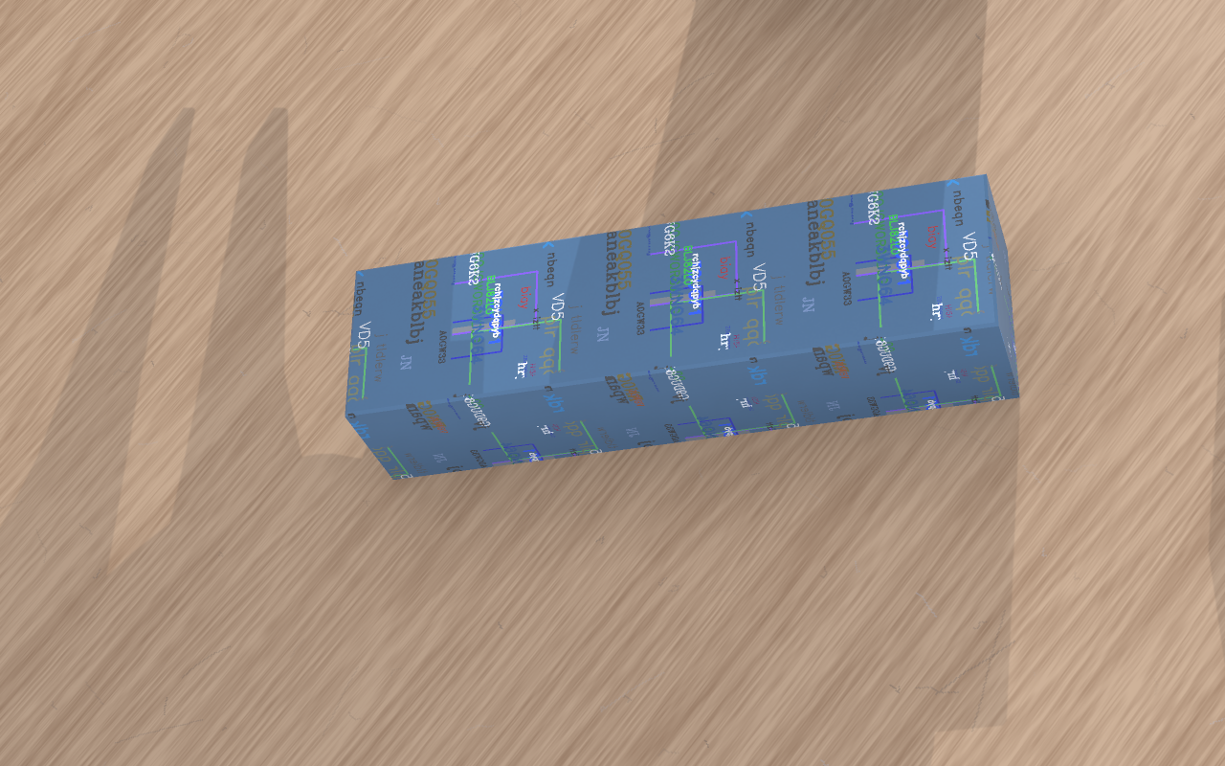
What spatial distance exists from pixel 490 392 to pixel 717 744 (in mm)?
111

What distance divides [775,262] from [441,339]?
0.093 m

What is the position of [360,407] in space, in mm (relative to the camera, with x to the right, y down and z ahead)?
(-68, 7, 666)

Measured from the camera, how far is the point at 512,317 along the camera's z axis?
66.7cm

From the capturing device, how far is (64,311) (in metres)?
0.765

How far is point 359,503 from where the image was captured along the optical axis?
698 millimetres

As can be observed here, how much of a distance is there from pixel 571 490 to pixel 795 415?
66 mm

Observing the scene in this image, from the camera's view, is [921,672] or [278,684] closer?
[921,672]

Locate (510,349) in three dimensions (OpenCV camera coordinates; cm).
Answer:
(-2.7, -0.9, 66.2)

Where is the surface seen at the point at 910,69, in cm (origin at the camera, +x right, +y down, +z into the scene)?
(8.7, -9.1, 71.9)

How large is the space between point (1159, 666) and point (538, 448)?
0.589ft

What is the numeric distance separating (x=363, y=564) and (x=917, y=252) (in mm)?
177

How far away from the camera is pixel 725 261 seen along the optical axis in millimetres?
656

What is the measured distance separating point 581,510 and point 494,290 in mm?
65

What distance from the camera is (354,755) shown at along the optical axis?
2.160ft

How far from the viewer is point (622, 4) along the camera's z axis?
2.502ft

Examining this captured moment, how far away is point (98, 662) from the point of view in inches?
27.42

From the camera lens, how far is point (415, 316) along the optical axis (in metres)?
0.676

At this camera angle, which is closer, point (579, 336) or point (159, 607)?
point (579, 336)

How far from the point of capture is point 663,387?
25.65 inches
